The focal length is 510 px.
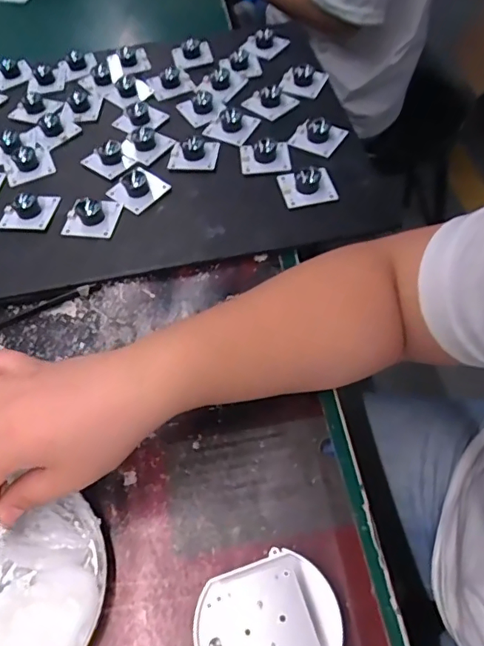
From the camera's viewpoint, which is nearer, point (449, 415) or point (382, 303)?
point (382, 303)

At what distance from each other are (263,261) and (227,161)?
12.7 centimetres

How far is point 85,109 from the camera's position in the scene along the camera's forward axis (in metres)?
0.536

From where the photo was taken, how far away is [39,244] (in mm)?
432

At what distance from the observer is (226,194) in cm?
45.1

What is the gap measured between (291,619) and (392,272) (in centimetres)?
20.4

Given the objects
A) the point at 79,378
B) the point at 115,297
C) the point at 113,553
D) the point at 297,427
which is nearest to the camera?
the point at 79,378

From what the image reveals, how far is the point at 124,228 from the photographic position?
0.435 meters

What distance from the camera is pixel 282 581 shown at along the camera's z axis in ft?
0.800

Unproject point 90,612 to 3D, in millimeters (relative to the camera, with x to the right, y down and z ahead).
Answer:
(-79, 151, 266)

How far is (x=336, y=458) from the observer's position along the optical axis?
0.318m

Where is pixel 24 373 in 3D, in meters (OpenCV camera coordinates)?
(-0.119, 0.028, 0.277)

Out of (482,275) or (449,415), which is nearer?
(482,275)

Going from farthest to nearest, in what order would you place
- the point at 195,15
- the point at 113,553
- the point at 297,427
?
1. the point at 195,15
2. the point at 297,427
3. the point at 113,553

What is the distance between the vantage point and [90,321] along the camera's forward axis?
38.9cm

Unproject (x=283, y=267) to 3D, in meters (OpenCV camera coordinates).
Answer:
(0.033, -0.045, 0.411)

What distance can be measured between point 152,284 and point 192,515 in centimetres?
18.1

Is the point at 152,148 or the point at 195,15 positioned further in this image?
the point at 195,15

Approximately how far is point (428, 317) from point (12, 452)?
0.240m

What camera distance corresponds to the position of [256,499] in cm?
30.7

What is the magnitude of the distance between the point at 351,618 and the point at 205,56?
22.92 inches

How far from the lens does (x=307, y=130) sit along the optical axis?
485 mm

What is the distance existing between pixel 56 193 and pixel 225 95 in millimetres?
205
